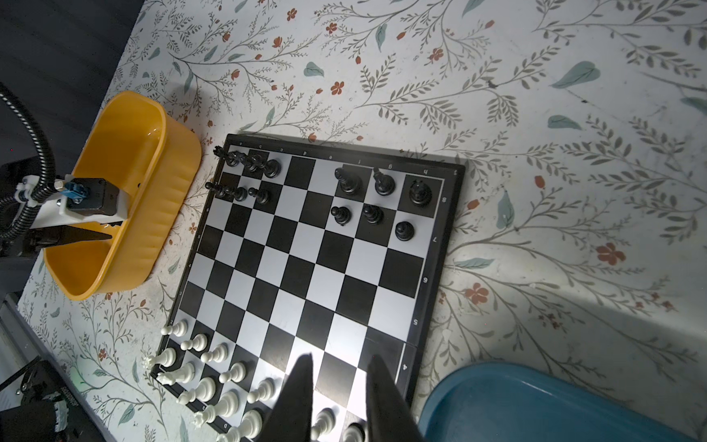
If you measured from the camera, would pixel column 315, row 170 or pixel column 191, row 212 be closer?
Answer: pixel column 315, row 170
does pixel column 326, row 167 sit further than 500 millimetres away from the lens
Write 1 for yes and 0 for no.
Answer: 0
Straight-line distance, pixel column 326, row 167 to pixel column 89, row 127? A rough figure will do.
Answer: about 593 millimetres
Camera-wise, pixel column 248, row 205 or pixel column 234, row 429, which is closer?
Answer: pixel column 234, row 429
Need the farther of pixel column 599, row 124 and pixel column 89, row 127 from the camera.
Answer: pixel column 89, row 127
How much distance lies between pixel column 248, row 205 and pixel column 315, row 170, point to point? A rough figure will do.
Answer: about 89 millimetres
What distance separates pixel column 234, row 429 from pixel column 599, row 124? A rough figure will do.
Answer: about 370 millimetres
